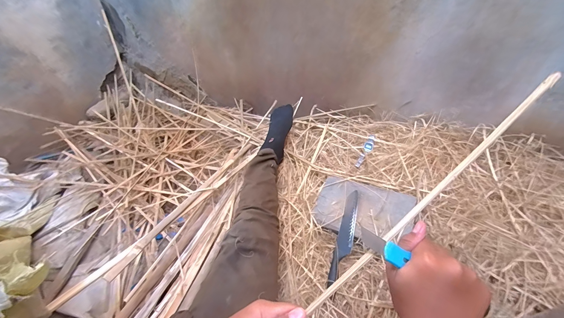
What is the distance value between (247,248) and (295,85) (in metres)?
0.76

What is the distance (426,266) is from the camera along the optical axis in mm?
264

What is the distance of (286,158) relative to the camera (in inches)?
39.59

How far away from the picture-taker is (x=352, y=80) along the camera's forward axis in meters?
0.99

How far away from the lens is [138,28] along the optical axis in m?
1.24

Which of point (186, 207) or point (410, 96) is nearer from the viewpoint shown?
point (186, 207)

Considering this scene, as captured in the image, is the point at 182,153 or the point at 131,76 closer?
the point at 182,153

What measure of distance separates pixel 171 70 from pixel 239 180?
800 millimetres

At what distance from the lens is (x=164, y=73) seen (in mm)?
1382

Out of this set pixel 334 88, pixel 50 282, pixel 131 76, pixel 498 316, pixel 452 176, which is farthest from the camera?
pixel 131 76

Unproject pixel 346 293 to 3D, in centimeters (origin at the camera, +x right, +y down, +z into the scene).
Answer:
(16.7, 35.0, 66.5)

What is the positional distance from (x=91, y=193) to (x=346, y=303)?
3.100ft

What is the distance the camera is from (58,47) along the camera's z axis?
1120 millimetres

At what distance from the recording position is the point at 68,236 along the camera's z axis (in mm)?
818

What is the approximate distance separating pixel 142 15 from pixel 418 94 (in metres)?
1.22

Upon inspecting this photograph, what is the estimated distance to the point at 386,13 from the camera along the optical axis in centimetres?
77.5

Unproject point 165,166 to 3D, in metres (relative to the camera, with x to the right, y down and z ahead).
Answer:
(-0.480, 0.032, 1.049)

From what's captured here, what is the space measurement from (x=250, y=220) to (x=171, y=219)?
27.8 cm

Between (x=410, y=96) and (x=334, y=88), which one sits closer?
(x=410, y=96)

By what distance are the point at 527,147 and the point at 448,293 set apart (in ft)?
2.85

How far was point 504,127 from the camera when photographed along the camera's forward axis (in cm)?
30.3

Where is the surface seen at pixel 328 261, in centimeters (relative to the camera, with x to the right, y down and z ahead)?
(12.8, 28.4, 70.8)

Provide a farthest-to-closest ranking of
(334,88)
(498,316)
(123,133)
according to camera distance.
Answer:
(123,133) > (334,88) > (498,316)
